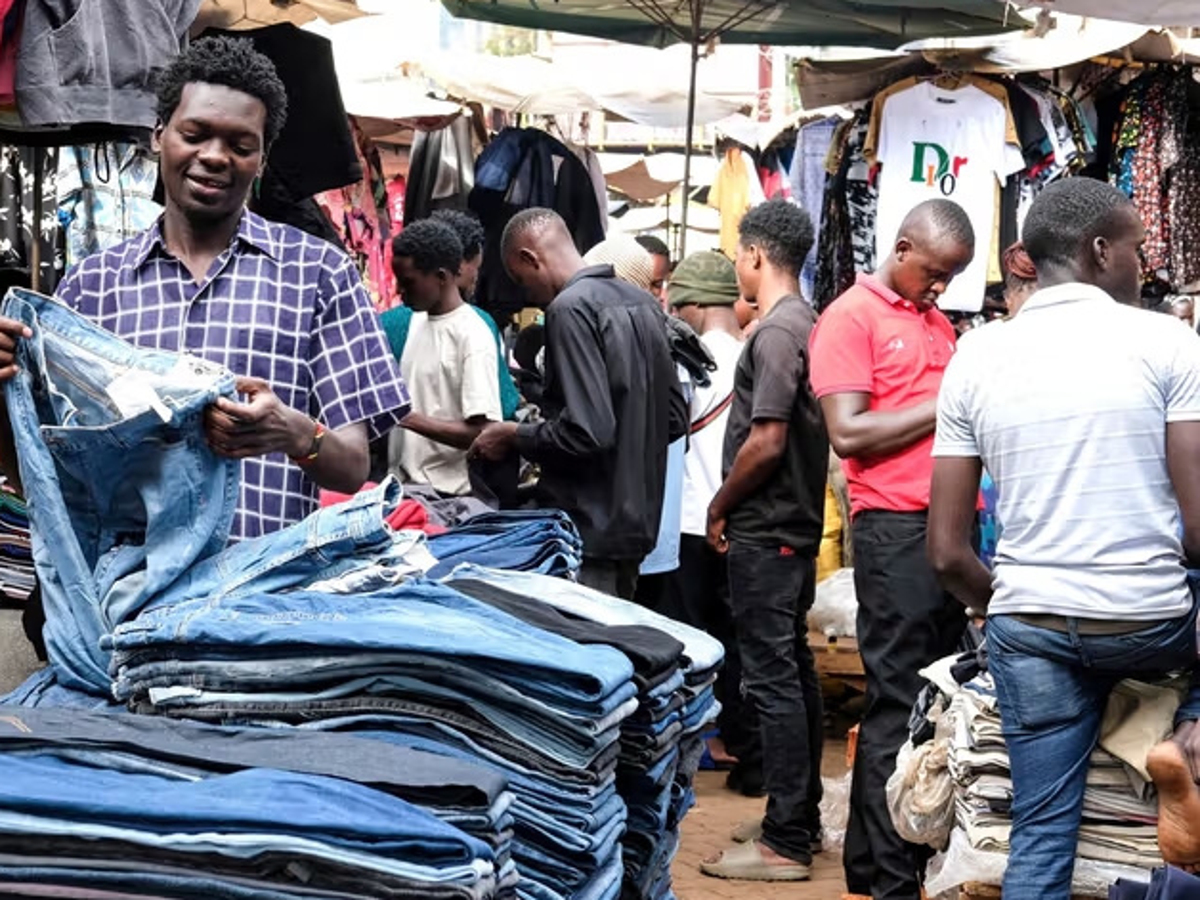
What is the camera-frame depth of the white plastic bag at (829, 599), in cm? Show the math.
Opposite edges: (836, 569), (837, 638)
Actual span across the line of sight ~ 34.6 cm
Apparent span = sqrt((837 - 836)**2 + (638 - 569)**2) = 69 px
Focal length ~ 1750 px
Distance = focal length * actual span / apparent span = 1750 * 34.6 / 69 = 877.5 cm
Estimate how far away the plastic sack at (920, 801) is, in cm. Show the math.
Opposite edges: (931, 738), (931, 848)
Actual span across the line of sight ~ 31.8 cm
Apparent span = 848 - 738 = 110 px
Distance = focal length * actual span / apparent span = 1750 * 31.8 / 110 = 505.9 cm
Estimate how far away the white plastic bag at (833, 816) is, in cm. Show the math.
Opposite edges: (836, 776), (830, 852)
Actual span across the line of sight ~ 32.3 cm
Apparent span = sqrt((836 - 830)**2 + (852 - 776)**2) = 76 px
Distance = focal length * actual span / apparent span = 1750 * 32.3 / 76 = 743.7 cm
